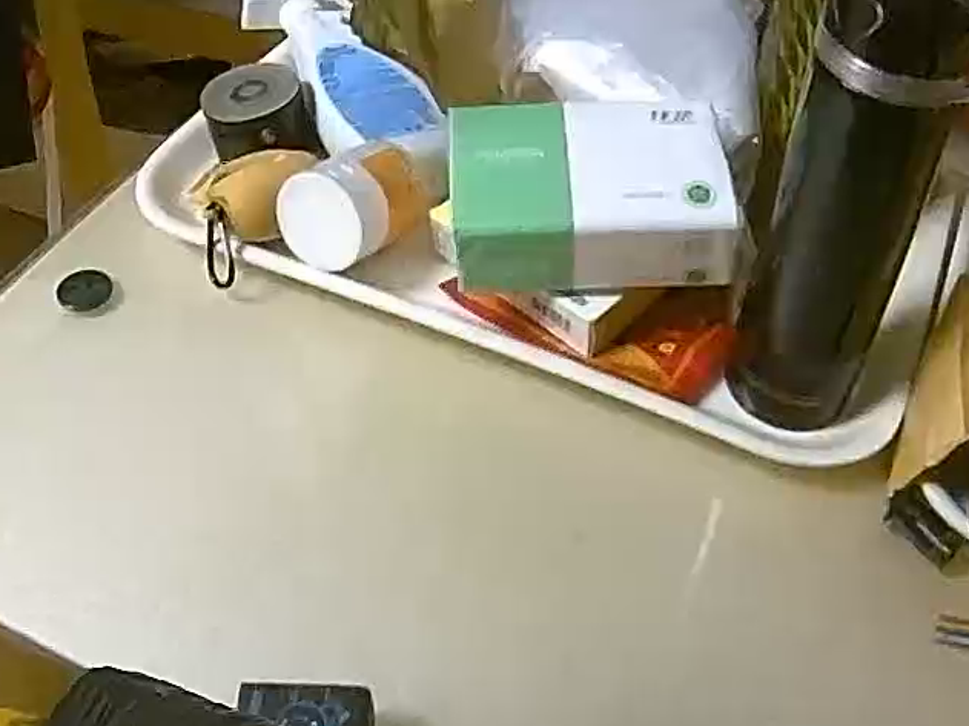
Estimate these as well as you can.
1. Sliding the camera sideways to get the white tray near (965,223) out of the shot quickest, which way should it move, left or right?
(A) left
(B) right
A
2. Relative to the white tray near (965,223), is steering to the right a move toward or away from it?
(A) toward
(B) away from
A
